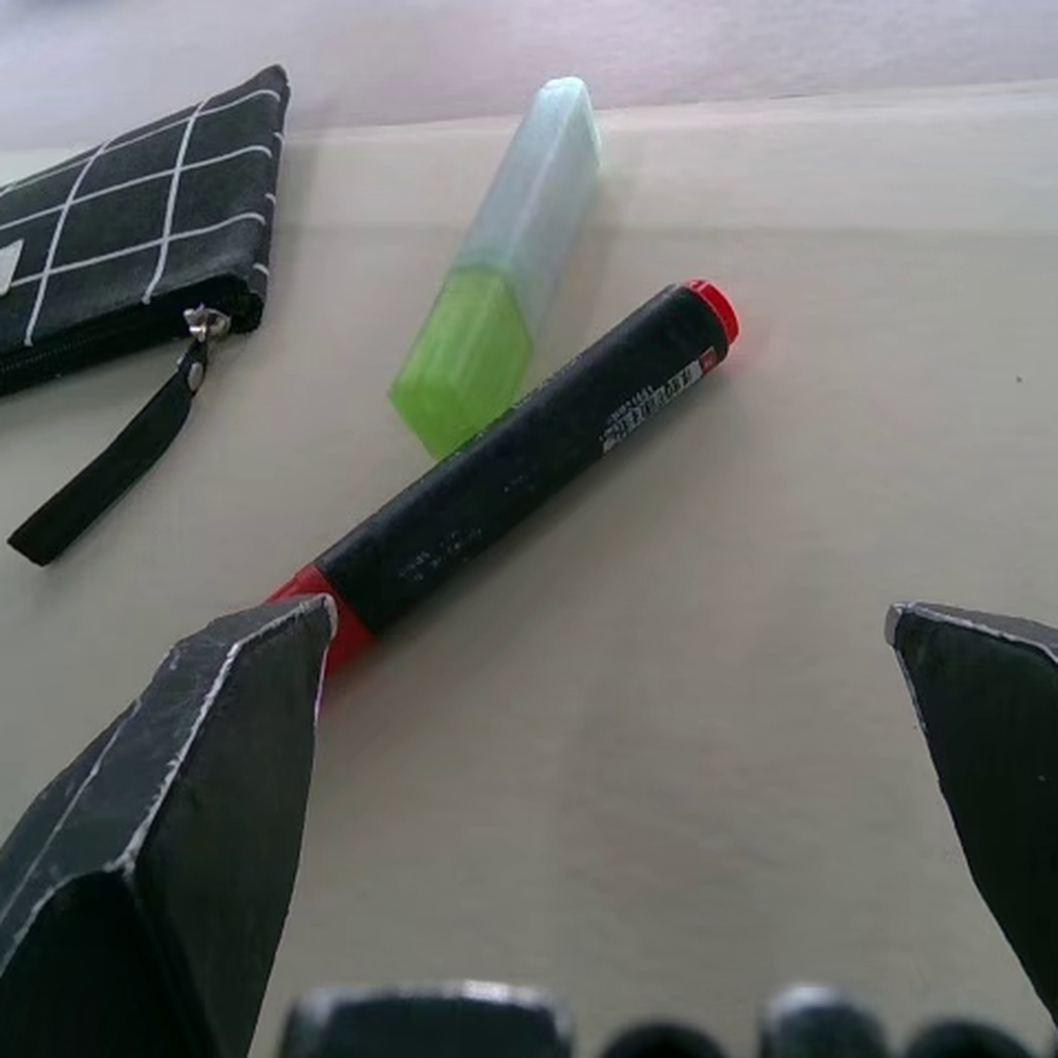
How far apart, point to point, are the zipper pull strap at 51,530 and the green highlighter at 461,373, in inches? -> About 4.2in.
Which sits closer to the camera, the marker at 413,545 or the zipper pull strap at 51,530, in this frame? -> The marker is closest.
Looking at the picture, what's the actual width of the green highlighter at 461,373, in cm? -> Roughly 2.3cm.
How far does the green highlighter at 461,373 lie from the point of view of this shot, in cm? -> It's about 17.1cm away.
